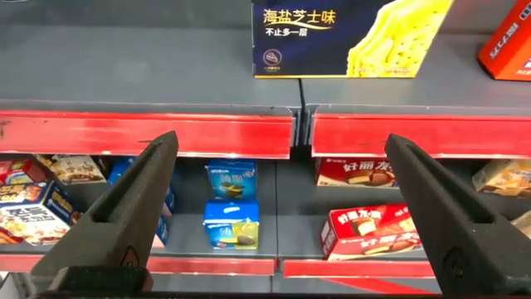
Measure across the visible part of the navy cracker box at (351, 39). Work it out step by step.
Physical size ≈ 15.7 cm
Opposite edges: (253, 39), (432, 39)
Apparent size = 432 − 253 = 179 px
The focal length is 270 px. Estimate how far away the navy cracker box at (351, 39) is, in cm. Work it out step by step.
Distance from the camera = focal length × physical size / apparent size = 270 × 15.7 / 179 = 23.7 cm
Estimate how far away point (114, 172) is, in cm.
52.4
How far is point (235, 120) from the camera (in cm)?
24.4
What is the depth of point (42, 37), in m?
0.319
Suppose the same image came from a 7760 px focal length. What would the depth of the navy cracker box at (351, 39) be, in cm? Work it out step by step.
Distance from the camera = focal length × physical size / apparent size = 7760 × 15.7 / 179 = 680.6 cm
